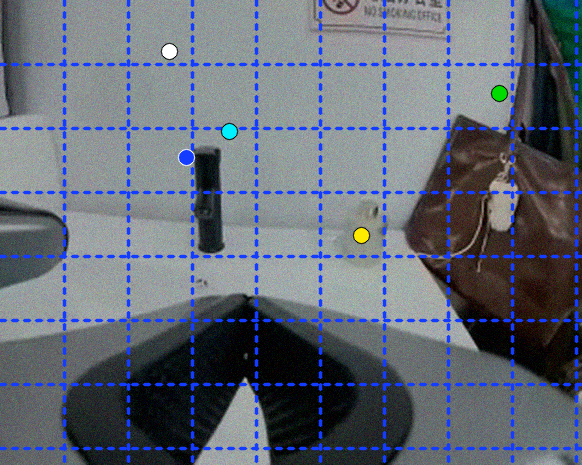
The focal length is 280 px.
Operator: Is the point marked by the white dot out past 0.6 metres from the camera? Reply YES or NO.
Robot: NO
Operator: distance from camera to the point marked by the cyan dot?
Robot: approx. 0.472 metres
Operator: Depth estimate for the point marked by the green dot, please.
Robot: approx. 0.434 metres
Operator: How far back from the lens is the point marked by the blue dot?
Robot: approx. 0.491 metres
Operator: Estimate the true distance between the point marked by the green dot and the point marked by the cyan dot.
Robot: approx. 0.506 metres
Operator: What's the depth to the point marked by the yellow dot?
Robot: approx. 0.446 metres
